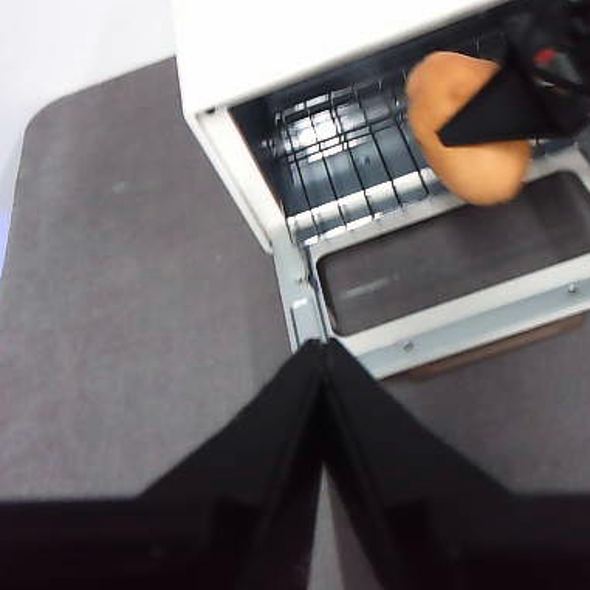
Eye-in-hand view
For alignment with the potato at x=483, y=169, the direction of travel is right.
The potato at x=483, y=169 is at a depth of 479 mm.
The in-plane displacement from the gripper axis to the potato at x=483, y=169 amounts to 109 mm right and 65 mm down.
